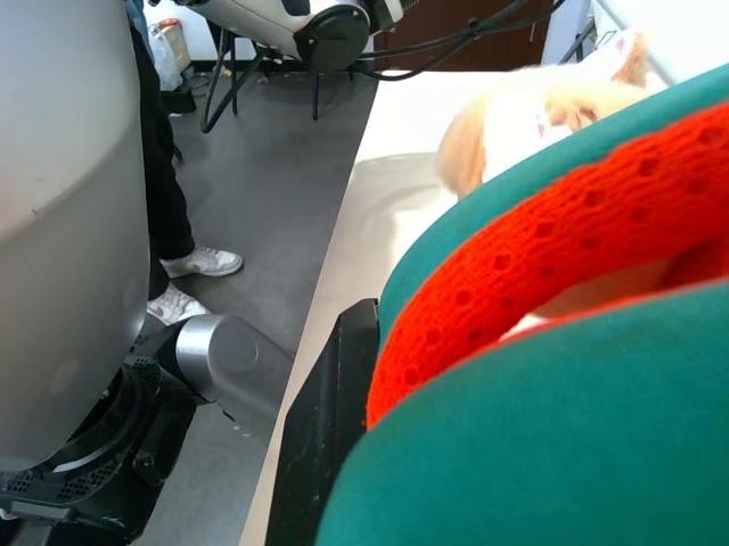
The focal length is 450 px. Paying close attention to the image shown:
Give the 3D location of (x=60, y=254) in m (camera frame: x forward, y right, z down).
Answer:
(0.134, -0.090, -0.005)

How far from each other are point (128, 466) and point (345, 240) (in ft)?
0.761

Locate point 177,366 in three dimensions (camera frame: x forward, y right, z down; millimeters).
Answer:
(403, -163, 86)

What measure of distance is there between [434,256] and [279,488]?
0.047 meters

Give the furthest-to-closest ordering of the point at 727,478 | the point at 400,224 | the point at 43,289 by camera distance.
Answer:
the point at 400,224, the point at 43,289, the point at 727,478

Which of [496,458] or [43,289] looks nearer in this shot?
[496,458]

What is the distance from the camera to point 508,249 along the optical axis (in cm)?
5.7

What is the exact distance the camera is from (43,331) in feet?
0.452

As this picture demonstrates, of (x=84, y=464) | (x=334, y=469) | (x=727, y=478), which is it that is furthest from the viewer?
(x=84, y=464)

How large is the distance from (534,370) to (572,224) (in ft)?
0.064

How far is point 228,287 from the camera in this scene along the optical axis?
1.279 meters

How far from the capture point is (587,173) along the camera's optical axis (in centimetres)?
5.6

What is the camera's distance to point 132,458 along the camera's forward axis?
28.4 centimetres

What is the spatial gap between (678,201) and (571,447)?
1.33 inches

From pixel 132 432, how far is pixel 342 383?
27.8cm

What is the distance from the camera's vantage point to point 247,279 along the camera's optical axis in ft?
4.244

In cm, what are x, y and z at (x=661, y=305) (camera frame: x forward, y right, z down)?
(4.9, 3.4, 0.4)

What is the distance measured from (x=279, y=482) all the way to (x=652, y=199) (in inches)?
2.77

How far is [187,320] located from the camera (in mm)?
417

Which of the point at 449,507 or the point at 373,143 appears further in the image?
the point at 373,143

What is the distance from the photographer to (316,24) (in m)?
0.348

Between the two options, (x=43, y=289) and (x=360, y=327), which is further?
(x=43, y=289)

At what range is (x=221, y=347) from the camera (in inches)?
15.94
